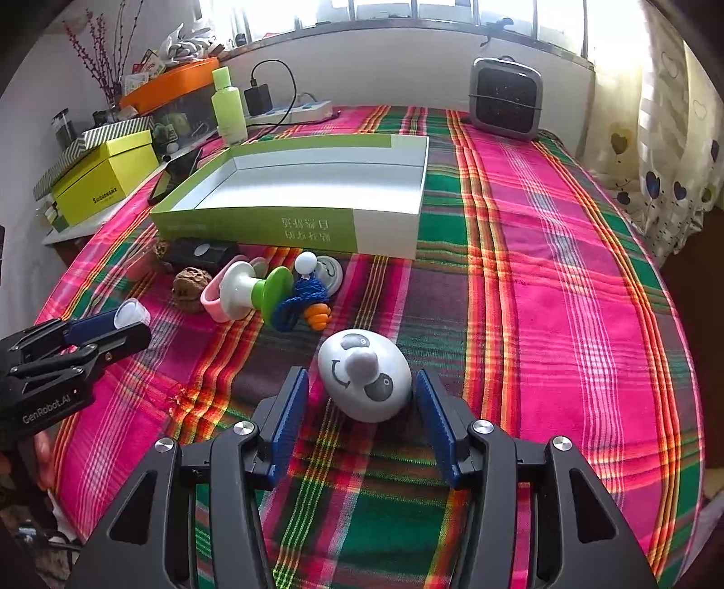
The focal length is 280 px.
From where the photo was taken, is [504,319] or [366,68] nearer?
[504,319]

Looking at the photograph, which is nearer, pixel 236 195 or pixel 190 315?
pixel 190 315

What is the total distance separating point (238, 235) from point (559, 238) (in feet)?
0.84

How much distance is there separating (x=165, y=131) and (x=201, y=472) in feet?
2.54

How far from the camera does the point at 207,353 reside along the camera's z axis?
0.476 feet

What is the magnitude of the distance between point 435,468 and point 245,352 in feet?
0.37

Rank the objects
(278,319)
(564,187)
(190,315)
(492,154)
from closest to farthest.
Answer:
(278,319)
(190,315)
(564,187)
(492,154)

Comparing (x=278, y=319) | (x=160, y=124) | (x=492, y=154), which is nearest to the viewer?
(x=278, y=319)

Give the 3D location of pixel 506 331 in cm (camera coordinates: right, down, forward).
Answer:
(8.0, 1.5, 13.7)

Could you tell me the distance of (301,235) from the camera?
0.18 meters

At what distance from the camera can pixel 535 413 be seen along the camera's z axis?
0.11m

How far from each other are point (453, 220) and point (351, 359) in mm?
150

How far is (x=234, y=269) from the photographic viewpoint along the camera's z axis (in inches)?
5.53

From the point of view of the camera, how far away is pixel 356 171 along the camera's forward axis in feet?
0.85

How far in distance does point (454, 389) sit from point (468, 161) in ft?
0.86

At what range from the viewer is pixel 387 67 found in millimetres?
462

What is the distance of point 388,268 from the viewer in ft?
0.57

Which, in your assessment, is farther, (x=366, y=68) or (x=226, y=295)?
(x=366, y=68)

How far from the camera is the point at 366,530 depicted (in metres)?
0.09

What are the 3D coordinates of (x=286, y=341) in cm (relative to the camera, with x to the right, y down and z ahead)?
(-4.0, 2.0, 14.6)

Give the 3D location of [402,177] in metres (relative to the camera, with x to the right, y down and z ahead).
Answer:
(0.040, -0.122, 0.246)

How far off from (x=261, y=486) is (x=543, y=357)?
5.61 inches

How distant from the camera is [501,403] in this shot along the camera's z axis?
0.374 ft
